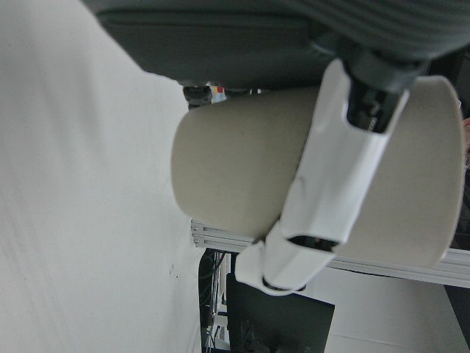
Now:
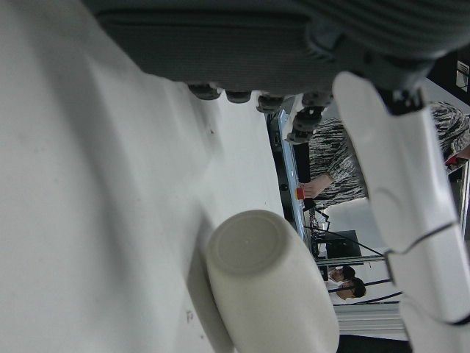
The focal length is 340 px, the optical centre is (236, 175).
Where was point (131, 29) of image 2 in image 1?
on the gripper
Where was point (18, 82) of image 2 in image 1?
out of view
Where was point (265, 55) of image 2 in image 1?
on the gripper
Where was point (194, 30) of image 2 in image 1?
on the gripper
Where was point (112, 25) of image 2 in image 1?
on the gripper
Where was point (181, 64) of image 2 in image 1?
on the gripper
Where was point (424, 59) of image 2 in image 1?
on the gripper
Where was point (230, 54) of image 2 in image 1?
on the gripper
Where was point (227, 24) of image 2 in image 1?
on the gripper
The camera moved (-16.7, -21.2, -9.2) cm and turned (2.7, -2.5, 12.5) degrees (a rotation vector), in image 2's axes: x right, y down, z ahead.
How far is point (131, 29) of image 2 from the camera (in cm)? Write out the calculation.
Match in image 1: it moves with the camera, so can't triangulate
Estimated depth ≈ 8.2 cm
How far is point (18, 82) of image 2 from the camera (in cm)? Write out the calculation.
Match in image 1: out of view, so can't triangulate
Estimated depth ≈ 10.2 cm
